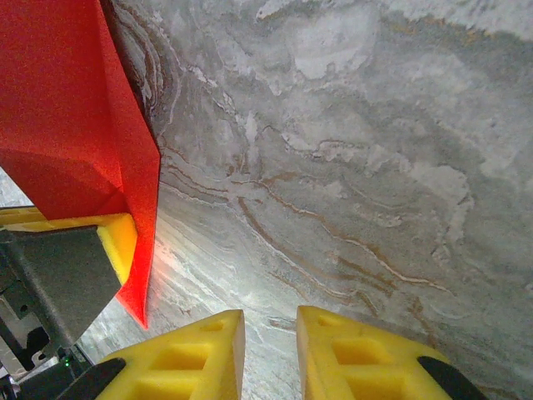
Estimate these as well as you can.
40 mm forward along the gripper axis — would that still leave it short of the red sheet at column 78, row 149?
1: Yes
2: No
1
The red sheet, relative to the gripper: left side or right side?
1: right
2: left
2
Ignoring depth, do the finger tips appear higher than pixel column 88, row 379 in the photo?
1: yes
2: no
1
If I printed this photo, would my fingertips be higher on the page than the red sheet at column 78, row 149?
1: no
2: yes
1
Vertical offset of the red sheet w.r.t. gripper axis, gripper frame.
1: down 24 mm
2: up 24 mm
2
